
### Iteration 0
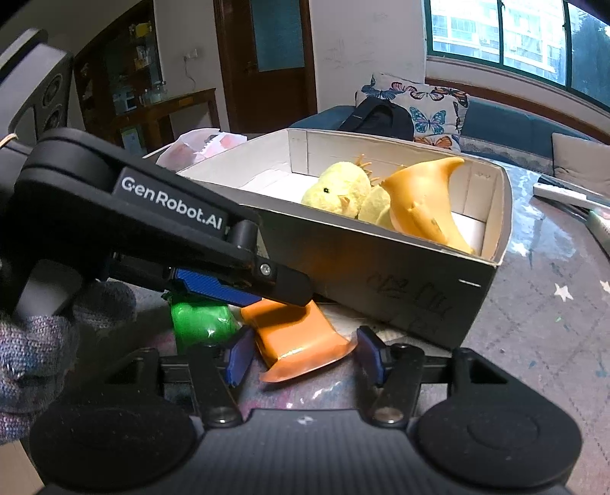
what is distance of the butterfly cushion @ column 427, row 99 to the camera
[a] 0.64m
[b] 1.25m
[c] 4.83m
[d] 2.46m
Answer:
[b] 1.25m
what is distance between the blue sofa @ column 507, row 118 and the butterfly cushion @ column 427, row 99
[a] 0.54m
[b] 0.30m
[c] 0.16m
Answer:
[a] 0.54m

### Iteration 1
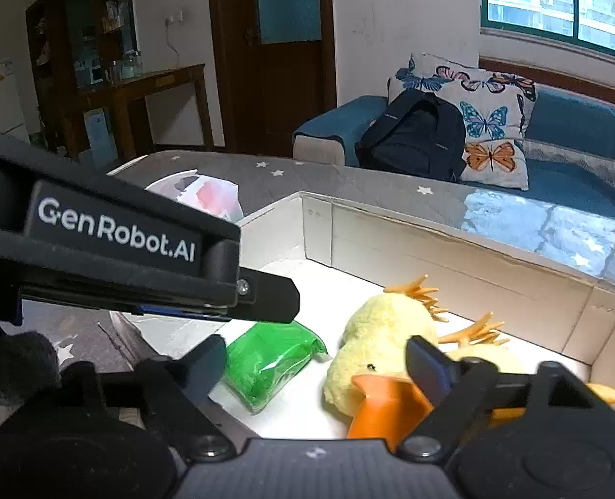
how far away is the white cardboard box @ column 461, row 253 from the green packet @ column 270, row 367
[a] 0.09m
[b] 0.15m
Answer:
[b] 0.15m
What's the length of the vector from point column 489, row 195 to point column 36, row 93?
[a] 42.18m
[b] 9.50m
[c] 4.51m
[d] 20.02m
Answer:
[c] 4.51m
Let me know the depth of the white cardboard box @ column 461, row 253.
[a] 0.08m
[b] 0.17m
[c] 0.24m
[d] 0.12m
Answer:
[c] 0.24m
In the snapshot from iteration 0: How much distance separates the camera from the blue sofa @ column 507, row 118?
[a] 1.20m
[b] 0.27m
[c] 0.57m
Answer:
[a] 1.20m
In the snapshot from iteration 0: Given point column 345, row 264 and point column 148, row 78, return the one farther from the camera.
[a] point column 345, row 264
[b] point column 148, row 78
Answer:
[b] point column 148, row 78
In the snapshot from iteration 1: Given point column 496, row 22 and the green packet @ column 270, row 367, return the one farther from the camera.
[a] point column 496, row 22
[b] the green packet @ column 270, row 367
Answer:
[a] point column 496, row 22
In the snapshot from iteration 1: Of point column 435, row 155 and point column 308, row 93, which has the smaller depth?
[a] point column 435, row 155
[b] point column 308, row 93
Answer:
[a] point column 435, row 155
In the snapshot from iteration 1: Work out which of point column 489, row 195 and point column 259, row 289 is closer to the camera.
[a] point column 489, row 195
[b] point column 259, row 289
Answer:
[b] point column 259, row 289
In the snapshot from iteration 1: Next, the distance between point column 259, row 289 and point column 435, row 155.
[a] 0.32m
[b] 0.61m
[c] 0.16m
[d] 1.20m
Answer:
[d] 1.20m
